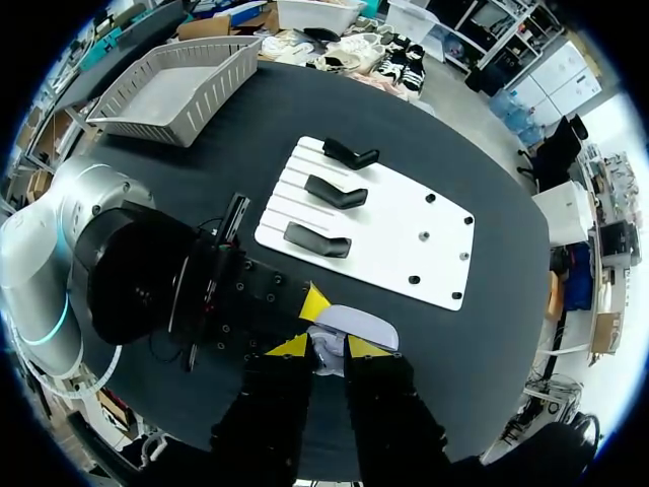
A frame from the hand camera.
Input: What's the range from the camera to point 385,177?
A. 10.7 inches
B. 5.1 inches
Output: A.
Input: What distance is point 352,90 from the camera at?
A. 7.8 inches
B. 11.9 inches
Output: B.
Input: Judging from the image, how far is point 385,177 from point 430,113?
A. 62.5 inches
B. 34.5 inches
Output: A.
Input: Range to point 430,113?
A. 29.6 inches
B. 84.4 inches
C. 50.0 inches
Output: C.
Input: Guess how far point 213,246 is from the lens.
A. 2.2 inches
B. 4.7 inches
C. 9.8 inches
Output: B.
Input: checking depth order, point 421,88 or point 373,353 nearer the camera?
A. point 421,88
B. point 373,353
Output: B.
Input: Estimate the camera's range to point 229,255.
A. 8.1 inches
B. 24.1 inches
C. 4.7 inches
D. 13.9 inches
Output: C.
